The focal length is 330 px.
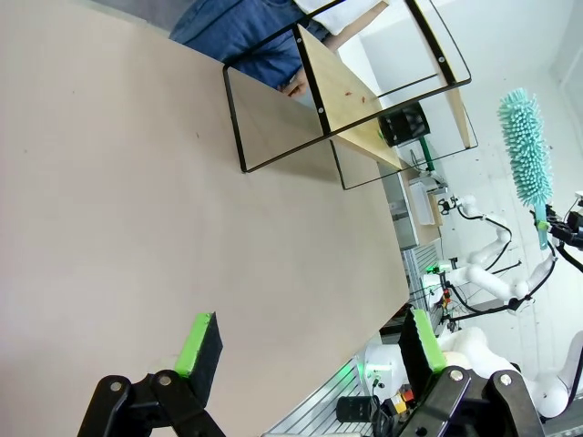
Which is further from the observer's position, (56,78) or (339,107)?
(339,107)

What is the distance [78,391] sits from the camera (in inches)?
8.81

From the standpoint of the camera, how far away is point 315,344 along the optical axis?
0.56m

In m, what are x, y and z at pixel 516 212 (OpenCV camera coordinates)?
(2.330, -0.112, 2.861)

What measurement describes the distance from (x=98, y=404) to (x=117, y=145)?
0.32 m

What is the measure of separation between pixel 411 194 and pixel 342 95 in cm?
168.7

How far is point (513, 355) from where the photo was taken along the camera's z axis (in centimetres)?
291.0

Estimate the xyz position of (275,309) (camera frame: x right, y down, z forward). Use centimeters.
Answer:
(-2.4, 13.2, 49.2)

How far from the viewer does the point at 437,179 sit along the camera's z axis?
2574 millimetres

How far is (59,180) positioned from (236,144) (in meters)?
0.30

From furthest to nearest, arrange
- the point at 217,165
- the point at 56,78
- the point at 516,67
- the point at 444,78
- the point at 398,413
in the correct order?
the point at 516,67, the point at 398,413, the point at 217,165, the point at 444,78, the point at 56,78

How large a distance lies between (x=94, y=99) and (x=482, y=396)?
0.41 m

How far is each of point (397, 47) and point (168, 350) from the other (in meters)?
2.90

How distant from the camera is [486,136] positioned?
2.98 meters

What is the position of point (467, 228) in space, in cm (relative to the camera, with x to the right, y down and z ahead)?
(184.6, 5.8, 312.5)

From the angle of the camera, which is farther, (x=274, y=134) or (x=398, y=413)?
(x=398, y=413)

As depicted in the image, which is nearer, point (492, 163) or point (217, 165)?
point (217, 165)

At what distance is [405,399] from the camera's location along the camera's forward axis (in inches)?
39.13

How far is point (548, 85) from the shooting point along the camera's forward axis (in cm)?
247.3

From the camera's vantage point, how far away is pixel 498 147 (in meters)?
2.92

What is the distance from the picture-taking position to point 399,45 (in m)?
2.43

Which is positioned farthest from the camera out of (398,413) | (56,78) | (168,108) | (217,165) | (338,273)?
(398,413)

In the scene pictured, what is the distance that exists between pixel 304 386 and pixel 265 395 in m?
0.10
